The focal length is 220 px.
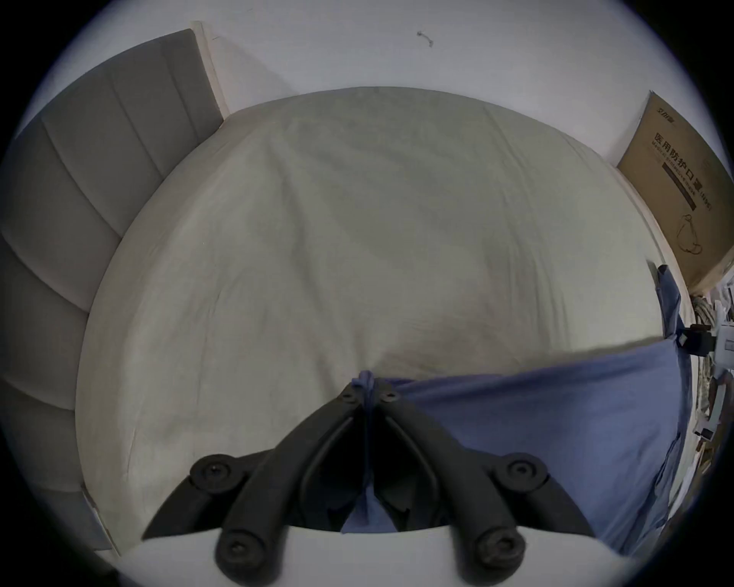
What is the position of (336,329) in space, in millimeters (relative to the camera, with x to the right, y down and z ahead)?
(-18, 21, 128)

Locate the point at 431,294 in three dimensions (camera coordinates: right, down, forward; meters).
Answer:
(0.041, 0.000, 0.136)

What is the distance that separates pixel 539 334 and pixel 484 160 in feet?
0.72

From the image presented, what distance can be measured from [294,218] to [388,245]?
8.4cm

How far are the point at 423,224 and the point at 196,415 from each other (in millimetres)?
219

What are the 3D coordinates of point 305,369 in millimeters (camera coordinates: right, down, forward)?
(-36, 44, 118)

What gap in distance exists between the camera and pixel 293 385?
11.4 centimetres

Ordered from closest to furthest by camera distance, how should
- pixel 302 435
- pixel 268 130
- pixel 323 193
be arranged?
pixel 302 435 → pixel 323 193 → pixel 268 130

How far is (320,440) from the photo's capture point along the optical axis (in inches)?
2.42

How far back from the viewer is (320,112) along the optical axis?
0.993 ft

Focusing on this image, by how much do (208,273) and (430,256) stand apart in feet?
0.58

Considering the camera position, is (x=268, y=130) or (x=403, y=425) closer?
(x=403, y=425)

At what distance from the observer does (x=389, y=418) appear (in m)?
0.08

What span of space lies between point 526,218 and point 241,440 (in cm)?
29.3

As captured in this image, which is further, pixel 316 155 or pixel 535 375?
pixel 316 155

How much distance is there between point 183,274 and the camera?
0.500ft

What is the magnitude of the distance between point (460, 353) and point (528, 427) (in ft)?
0.28

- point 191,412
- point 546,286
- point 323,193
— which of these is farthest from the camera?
point 323,193

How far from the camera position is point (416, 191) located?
18.2 cm

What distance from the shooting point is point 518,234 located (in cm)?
16.0

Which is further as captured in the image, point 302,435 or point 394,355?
point 394,355

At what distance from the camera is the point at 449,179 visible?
0.19 m

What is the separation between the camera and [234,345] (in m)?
0.12
